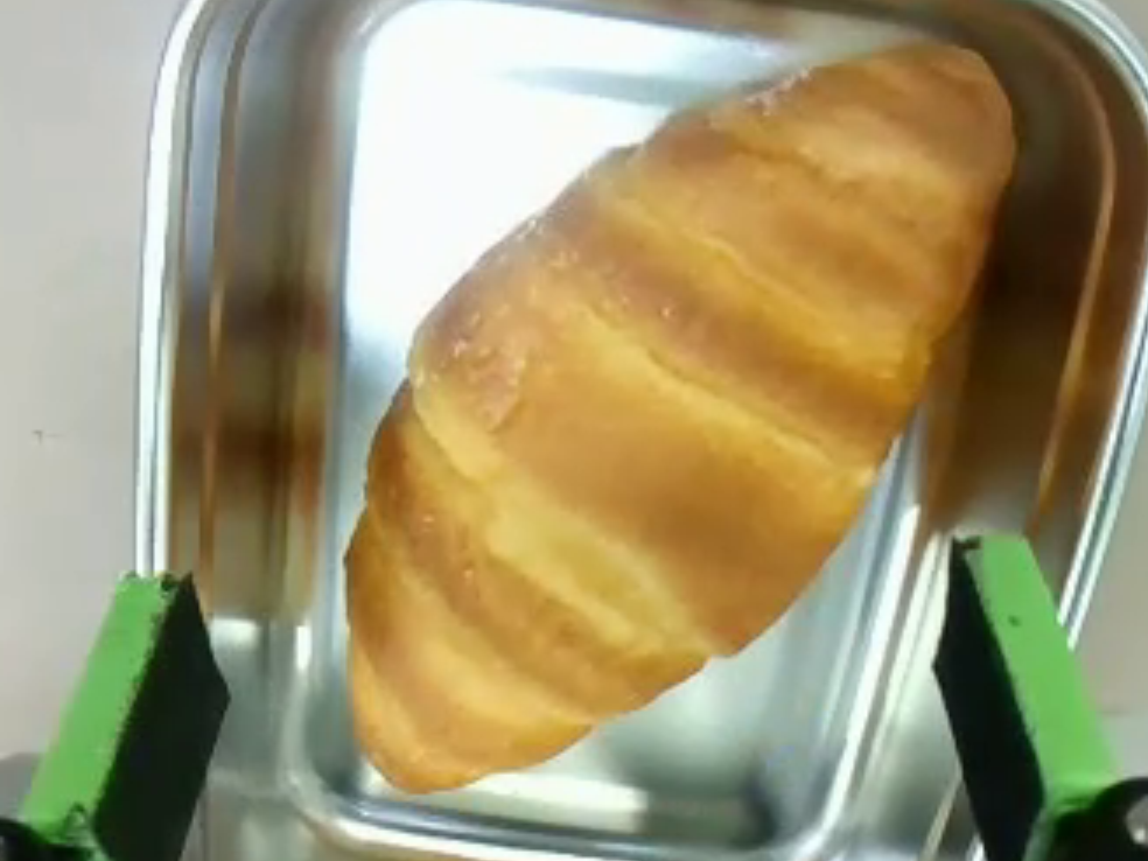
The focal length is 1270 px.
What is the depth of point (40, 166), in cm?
20.2
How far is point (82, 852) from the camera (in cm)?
9.6
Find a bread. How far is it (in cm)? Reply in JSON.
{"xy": [642, 428], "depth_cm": 14.8}
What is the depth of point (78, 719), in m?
0.108
